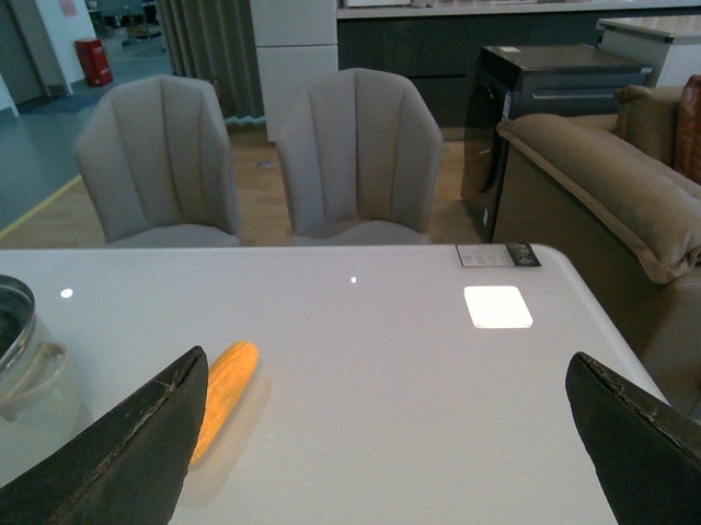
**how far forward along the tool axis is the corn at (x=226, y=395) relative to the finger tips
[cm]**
26.3 cm

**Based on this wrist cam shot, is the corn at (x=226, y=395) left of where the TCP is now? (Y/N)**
Y

